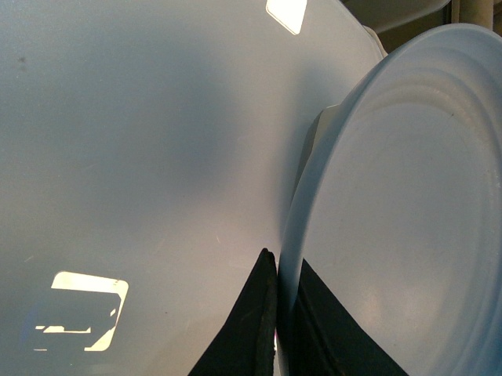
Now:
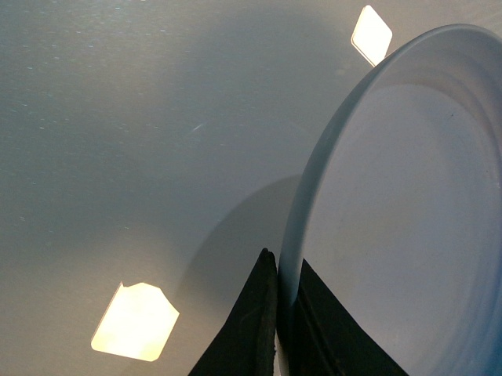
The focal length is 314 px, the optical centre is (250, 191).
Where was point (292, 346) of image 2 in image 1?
on the gripper
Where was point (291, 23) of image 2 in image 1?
out of view
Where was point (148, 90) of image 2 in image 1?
out of view
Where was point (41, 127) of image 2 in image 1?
out of view
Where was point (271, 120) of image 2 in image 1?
out of view
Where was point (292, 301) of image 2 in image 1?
on the gripper
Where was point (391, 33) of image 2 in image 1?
out of view
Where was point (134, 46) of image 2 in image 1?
out of view
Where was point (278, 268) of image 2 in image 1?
on the gripper
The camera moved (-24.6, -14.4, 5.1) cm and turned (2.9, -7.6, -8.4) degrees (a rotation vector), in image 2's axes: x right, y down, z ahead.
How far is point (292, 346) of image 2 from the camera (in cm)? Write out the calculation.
Match in image 1: it moves with the camera, so can't triangulate
Depth ≈ 8.0 cm
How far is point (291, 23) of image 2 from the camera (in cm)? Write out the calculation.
Match in image 1: out of view, so can't triangulate
Depth ≈ 19.6 cm
